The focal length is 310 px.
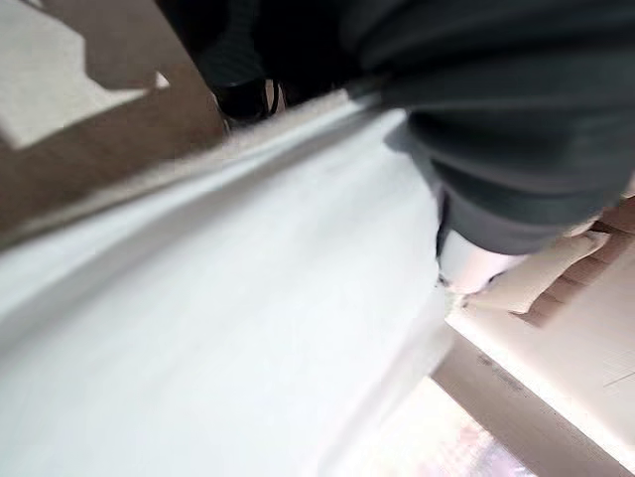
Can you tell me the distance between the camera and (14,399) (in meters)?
0.10

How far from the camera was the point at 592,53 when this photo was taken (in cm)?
6.7

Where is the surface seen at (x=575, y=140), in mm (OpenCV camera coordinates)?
(73, -33, 90)

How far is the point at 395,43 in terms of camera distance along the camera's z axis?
0.07m

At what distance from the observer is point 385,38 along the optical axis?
0.07 meters

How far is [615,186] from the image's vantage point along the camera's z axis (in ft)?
0.35

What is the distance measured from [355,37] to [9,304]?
139 mm

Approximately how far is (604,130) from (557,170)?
1.5 cm

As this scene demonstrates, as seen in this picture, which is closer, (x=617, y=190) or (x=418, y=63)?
(x=418, y=63)

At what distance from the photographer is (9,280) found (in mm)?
104

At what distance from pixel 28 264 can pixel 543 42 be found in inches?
6.39

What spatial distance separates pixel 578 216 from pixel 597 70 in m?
0.06

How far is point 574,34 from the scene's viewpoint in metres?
0.07

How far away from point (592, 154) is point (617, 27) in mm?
36

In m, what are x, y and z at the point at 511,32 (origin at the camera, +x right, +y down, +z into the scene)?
(0.041, -0.049, 0.068)

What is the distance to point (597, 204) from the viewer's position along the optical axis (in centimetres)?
11.2

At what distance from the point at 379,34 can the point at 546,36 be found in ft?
0.12

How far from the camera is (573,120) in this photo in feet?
0.28

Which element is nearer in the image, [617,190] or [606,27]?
[606,27]

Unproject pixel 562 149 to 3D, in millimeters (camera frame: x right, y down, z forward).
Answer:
(71, -32, 93)
